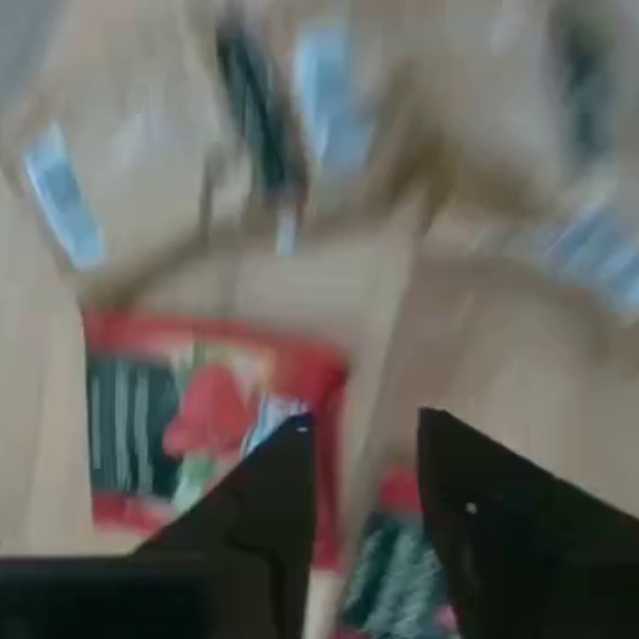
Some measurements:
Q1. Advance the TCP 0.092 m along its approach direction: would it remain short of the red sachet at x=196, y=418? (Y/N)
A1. N

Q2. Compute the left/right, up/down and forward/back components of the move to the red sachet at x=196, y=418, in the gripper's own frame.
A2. 0.04 m left, 0.02 m down, 0.04 m forward

